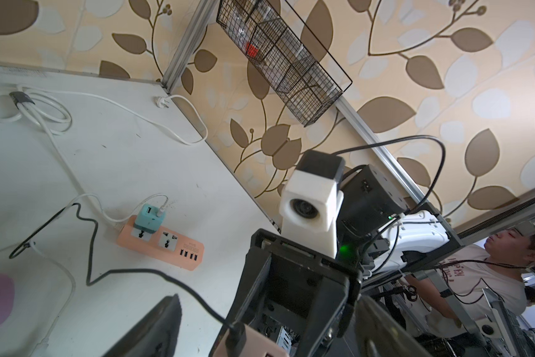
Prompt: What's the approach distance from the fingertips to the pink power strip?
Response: ~25.8 cm.

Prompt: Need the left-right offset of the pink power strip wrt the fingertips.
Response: 20.0 cm to the left.

